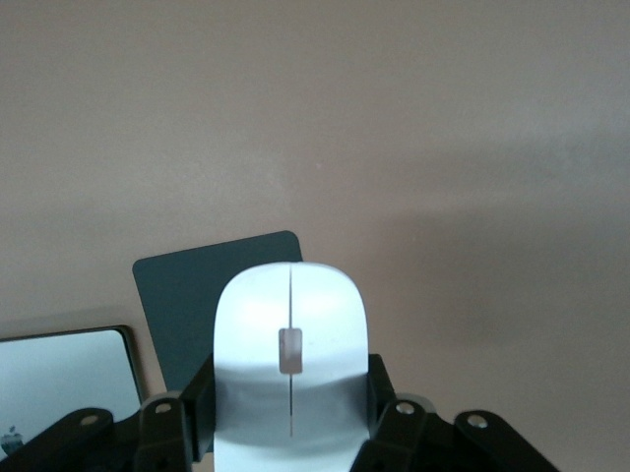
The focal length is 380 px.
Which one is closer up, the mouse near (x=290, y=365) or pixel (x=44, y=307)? That's the mouse near (x=290, y=365).
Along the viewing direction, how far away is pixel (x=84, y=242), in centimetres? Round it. Pixel (x=84, y=242) sits about 36 cm away.
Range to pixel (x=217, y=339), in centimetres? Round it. Somewhere near 14 cm.
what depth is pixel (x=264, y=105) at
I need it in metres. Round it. Close to 0.32 m.
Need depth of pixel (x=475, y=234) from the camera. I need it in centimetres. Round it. Depth: 32 cm.
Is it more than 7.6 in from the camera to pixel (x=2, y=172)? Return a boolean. true
